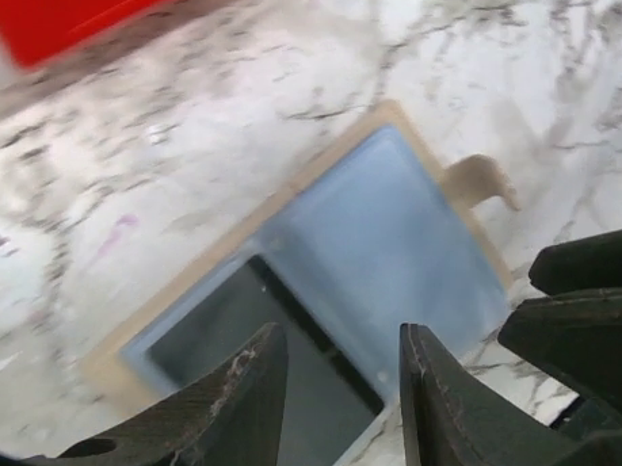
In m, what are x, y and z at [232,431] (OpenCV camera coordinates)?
(-0.011, 0.028, 0.084)

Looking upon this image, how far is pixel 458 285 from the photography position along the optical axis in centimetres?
26.3

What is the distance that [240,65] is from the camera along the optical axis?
226 mm

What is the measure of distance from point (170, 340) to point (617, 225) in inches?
9.21

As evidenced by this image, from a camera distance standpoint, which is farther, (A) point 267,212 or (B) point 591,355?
(A) point 267,212

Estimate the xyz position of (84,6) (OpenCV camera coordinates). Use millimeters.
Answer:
(-62, -63, 172)

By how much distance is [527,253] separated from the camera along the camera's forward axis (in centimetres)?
27.7

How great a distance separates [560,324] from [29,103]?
0.177 m

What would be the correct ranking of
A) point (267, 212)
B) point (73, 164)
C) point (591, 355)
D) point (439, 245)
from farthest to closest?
point (439, 245) > point (267, 212) > point (73, 164) > point (591, 355)

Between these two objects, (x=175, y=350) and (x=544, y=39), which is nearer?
(x=175, y=350)

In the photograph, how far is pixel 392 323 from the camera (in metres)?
0.249

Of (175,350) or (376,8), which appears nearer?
(175,350)

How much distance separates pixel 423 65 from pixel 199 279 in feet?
0.430

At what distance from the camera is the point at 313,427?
9.23 inches

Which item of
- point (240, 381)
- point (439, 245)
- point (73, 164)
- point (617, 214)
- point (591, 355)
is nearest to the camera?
point (240, 381)

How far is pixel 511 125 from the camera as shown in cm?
27.2

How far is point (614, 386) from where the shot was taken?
0.140m

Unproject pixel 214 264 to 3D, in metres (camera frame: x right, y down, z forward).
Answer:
(-0.035, 0.012, 0.224)

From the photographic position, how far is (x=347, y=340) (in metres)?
0.240

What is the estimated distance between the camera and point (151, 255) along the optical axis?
0.216 meters

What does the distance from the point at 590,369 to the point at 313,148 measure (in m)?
0.136

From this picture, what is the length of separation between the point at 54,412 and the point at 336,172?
0.441ft

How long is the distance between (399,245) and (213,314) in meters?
0.083
